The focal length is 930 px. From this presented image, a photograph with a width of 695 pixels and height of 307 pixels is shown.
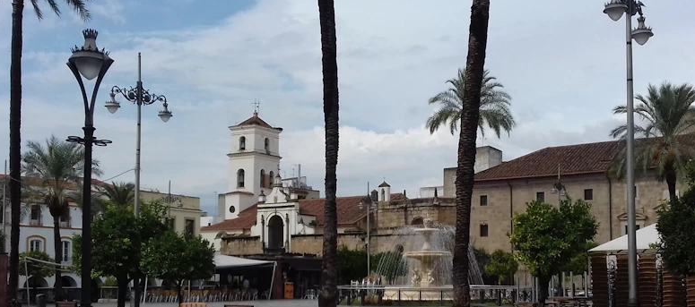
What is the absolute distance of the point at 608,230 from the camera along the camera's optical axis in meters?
58.4

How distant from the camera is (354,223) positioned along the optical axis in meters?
74.0

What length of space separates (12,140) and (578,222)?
17942 millimetres

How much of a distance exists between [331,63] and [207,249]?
1170 cm

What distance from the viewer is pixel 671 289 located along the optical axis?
18784mm

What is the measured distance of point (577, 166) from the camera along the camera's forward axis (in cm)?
6072

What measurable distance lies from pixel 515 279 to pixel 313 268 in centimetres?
1730

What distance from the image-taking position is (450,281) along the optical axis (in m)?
41.5

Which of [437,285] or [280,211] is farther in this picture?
[280,211]

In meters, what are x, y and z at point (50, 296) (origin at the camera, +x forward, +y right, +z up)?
(54.77, -17.39, -8.41)

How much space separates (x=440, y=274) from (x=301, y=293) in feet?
94.7

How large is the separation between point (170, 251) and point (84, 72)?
18.8m

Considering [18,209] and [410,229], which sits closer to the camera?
[18,209]

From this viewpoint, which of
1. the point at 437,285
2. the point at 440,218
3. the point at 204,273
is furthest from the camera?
the point at 440,218

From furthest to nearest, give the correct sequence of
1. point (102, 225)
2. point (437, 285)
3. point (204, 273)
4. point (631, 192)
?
point (437, 285), point (204, 273), point (102, 225), point (631, 192)

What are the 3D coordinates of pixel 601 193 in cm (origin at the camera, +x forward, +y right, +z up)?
(5879, 1610, -256)

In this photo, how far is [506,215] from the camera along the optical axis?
63.2 metres

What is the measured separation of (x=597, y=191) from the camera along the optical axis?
5898 cm

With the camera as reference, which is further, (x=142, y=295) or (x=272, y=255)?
(x=272, y=255)

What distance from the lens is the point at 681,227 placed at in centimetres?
1712

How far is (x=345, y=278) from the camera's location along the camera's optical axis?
220ft

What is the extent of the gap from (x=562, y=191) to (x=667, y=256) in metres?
42.1

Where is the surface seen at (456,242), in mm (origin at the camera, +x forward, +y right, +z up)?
(20100, 2349, -1922)
